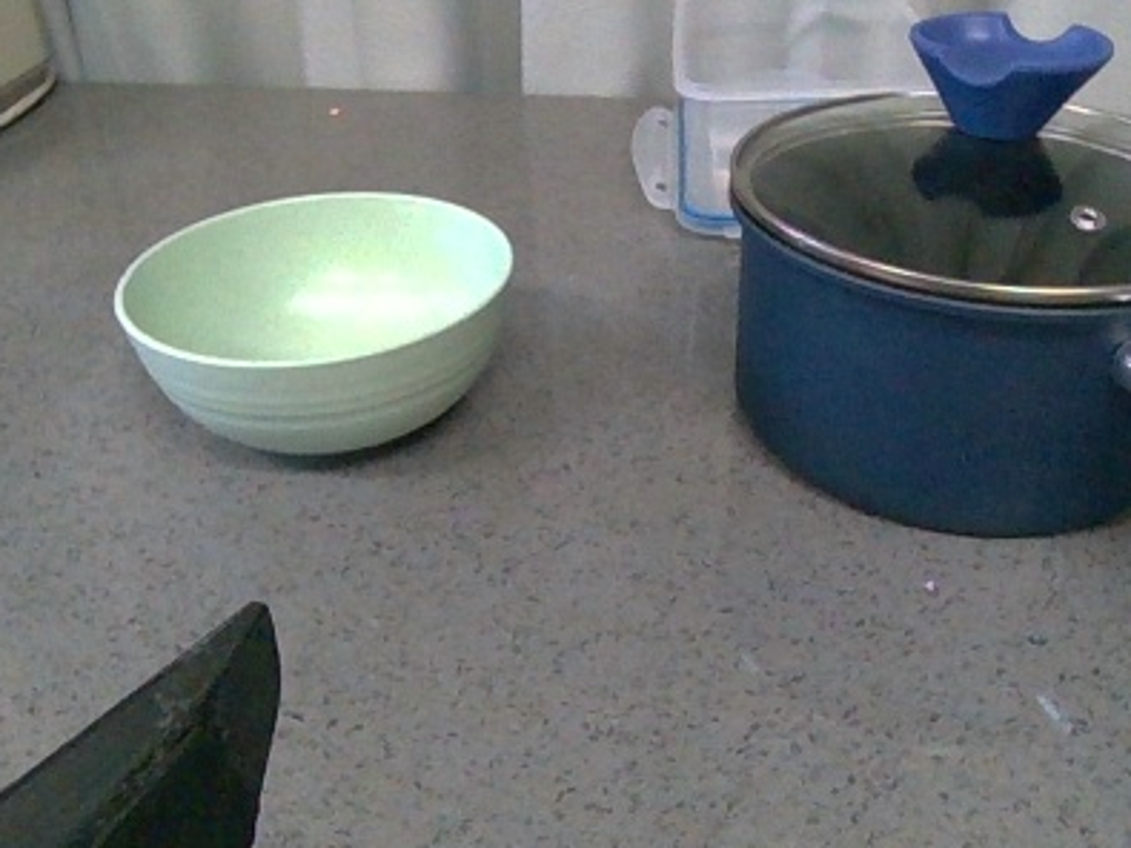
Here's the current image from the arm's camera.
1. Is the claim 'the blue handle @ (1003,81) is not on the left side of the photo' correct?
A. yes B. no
A
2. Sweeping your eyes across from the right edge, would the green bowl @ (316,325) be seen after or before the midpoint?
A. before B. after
B
